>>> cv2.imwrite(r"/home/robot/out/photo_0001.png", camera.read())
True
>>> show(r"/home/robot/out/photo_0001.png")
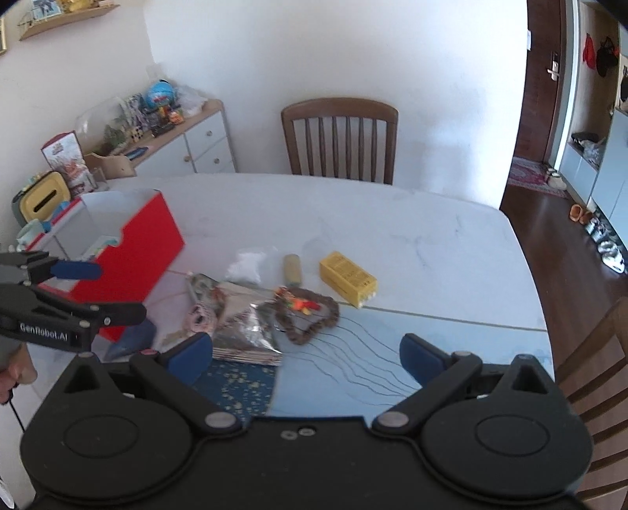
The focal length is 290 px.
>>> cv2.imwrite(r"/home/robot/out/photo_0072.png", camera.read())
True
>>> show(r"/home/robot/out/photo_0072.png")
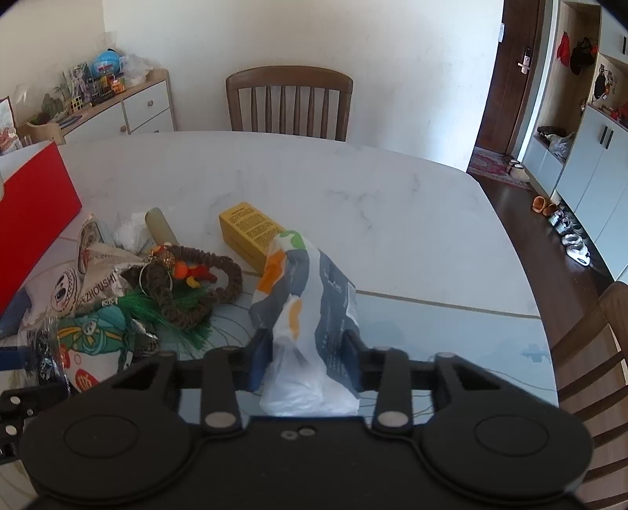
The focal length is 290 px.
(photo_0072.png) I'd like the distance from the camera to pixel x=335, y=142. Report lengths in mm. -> I'd say 425mm.
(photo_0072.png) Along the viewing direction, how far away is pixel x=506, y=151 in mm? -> Close to 2253mm.
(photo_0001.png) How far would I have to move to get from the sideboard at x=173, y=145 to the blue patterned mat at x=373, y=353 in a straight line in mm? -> I'd say 996mm.
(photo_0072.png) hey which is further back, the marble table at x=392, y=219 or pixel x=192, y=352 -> The marble table at x=392, y=219, I'd say.
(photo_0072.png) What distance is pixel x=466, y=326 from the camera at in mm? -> Depth: 209mm.
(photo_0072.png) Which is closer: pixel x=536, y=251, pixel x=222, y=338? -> Pixel x=222, y=338, I think.
